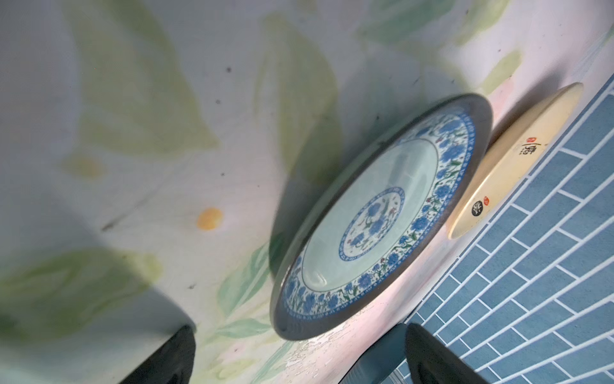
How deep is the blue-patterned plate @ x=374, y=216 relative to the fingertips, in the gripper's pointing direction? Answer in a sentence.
For the fingertips to be even with the blue-patterned plate @ x=374, y=216, the arm must advance 5.2 cm.

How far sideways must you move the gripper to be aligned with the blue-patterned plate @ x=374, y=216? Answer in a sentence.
The arm's lateral step to align the jaws with the blue-patterned plate @ x=374, y=216 is 4.6 cm right.

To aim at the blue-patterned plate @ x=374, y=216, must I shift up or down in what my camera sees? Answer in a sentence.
Aiming the end effector at the blue-patterned plate @ x=374, y=216 requires, in the camera image, a move up.

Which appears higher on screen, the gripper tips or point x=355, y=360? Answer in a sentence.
In the picture, the gripper tips appear higher than point x=355, y=360.

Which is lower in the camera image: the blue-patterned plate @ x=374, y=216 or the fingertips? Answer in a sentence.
The fingertips are lower in the camera image.

